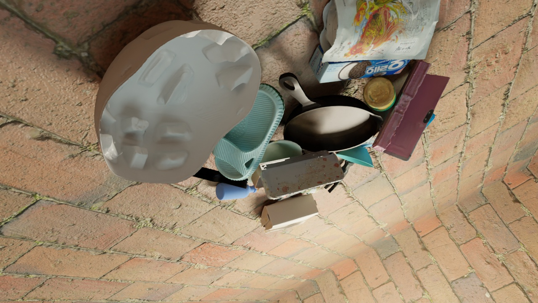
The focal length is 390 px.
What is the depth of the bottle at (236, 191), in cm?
110.6
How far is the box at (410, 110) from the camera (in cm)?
94.5
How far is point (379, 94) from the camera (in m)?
0.894
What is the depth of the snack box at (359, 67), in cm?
82.2
